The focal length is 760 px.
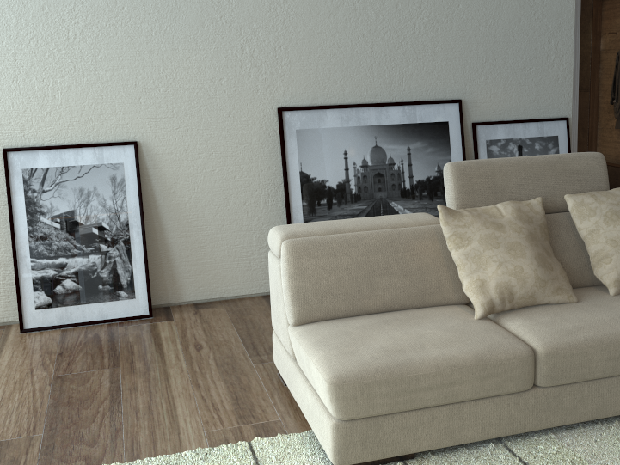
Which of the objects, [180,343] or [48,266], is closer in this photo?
[180,343]

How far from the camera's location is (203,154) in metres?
4.45

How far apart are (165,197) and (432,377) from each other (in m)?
2.35

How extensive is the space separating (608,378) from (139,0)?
306cm

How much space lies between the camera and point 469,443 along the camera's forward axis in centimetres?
274

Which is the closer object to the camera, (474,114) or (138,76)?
(138,76)

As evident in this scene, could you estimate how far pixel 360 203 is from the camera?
4.62 metres

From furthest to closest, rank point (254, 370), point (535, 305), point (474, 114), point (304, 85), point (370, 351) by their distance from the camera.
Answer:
point (474, 114), point (304, 85), point (254, 370), point (535, 305), point (370, 351)

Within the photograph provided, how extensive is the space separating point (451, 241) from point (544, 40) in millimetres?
2383

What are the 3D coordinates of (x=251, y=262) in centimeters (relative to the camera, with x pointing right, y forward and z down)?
(-35, 465, 18)

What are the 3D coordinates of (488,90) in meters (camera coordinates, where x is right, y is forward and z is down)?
(1.14, 4.81, -0.91)

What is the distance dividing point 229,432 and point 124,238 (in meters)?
1.71

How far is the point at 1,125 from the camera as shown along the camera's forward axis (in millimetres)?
4147

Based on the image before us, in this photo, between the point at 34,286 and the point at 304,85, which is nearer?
the point at 34,286

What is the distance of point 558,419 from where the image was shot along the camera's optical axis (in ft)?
9.05

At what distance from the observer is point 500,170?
10.9ft

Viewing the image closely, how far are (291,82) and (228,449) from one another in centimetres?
239

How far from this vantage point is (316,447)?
2.77 m

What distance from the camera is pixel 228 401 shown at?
3.24 m

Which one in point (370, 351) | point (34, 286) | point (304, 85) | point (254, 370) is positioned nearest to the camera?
point (370, 351)

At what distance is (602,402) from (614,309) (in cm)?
39

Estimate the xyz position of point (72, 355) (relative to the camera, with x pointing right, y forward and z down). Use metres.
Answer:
(-1.17, 3.85, 0.61)

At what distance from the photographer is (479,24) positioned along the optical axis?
4710mm
